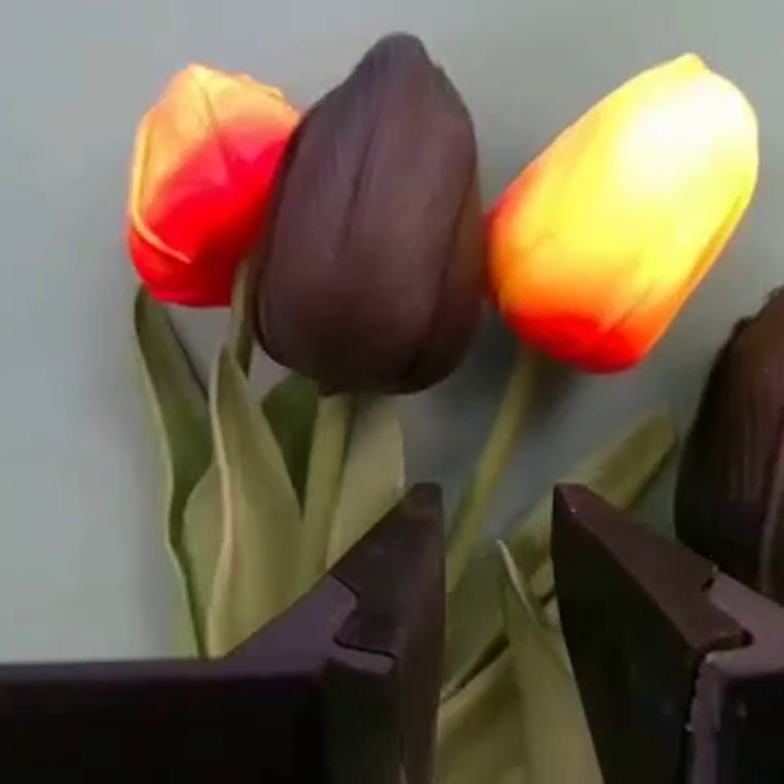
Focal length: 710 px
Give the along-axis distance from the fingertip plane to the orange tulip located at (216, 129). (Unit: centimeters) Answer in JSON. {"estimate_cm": 2.1}
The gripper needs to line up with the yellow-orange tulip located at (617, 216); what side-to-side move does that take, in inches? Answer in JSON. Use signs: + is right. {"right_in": 0.5}
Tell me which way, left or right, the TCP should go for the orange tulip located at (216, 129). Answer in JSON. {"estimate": "left"}
